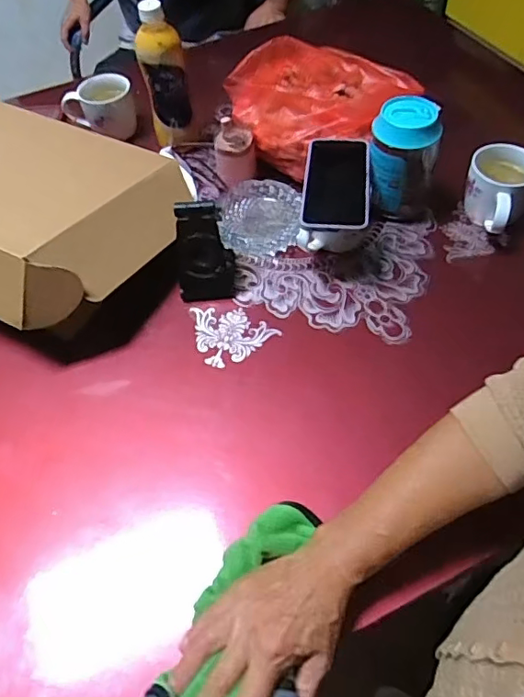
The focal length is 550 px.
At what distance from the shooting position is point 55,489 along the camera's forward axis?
0.554 metres

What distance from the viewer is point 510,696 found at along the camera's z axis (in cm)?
29.6

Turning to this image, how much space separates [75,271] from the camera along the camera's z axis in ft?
1.876

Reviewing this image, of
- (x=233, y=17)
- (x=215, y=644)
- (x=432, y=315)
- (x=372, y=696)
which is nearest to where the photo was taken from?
(x=215, y=644)

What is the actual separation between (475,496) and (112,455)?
340 millimetres

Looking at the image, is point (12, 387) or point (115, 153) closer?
point (12, 387)

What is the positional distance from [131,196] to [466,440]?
0.448 meters

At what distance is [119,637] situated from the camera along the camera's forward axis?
49.7cm

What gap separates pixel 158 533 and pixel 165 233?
1.091 ft

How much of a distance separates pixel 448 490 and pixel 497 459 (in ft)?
0.146

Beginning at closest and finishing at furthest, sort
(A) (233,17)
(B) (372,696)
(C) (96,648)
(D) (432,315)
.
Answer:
1. (C) (96,648)
2. (D) (432,315)
3. (B) (372,696)
4. (A) (233,17)

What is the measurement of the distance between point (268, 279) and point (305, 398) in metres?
0.168

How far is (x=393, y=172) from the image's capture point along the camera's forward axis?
658 mm

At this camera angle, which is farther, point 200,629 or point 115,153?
point 115,153

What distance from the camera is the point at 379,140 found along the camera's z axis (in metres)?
0.646

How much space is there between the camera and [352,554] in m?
0.448

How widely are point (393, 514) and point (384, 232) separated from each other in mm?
397

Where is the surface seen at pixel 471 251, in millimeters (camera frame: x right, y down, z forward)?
(266, -126, 687)

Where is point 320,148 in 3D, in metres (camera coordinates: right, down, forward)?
(0.073, -0.252, 0.662)

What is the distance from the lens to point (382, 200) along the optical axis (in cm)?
70.2

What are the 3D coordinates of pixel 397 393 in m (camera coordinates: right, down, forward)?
(0.144, 0.045, 0.594)

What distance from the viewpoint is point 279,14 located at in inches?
48.34

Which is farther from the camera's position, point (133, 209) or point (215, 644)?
point (133, 209)
